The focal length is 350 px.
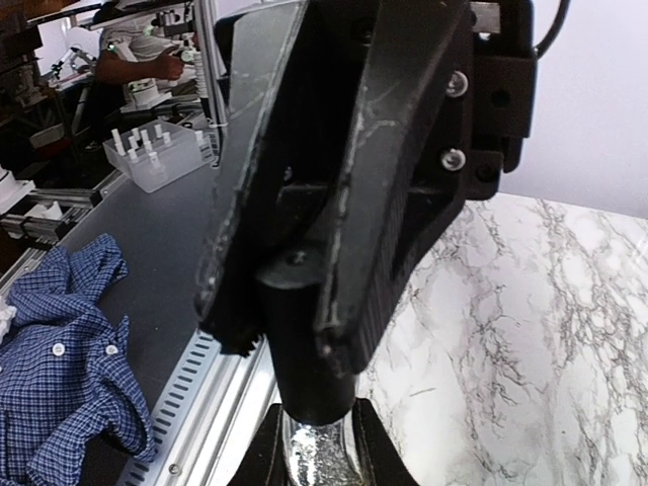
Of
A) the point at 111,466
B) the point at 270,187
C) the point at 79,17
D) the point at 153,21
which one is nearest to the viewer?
the point at 270,187

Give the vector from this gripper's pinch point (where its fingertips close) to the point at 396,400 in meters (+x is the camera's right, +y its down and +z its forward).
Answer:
(0.077, 0.101, 0.211)

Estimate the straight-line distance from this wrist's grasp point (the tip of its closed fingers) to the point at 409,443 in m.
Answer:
0.233

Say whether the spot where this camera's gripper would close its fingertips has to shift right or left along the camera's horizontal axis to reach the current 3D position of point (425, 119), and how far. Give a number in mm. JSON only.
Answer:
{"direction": "right", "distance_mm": 18}

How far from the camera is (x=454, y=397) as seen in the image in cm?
30.0

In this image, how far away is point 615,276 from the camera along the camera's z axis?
0.397 m

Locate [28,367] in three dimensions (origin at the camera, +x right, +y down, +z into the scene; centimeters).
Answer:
(-28.0, 12.4, 24.6)

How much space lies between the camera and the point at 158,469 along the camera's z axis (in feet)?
0.828

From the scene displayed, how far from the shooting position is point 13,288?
0.351m

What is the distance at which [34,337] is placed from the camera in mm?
299

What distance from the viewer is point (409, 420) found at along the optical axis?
28.7 cm

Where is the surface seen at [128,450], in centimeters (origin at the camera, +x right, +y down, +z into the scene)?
(-16.6, 18.5, 24.0)

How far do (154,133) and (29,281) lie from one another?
1.720 feet

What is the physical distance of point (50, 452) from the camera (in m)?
0.188

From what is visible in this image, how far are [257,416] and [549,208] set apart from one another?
1.925 feet

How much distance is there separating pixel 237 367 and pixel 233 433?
0.076 m

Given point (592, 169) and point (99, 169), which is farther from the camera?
point (99, 169)

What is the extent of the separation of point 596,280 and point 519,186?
11.12 inches

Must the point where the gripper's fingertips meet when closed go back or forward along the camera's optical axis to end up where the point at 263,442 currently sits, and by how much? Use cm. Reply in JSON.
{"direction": "back", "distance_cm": 2.6}

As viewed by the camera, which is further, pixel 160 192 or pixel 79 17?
pixel 79 17

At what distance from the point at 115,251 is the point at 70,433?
33.3 centimetres

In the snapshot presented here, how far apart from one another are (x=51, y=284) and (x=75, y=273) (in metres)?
0.050

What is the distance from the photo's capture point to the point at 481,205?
55.3cm

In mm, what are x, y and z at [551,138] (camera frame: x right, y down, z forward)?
(455, -197, 549)

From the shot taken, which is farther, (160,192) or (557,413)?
(160,192)

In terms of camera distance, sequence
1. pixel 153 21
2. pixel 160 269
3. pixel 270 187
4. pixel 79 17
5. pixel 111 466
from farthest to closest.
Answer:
pixel 79 17, pixel 153 21, pixel 160 269, pixel 111 466, pixel 270 187

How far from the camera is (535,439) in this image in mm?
250
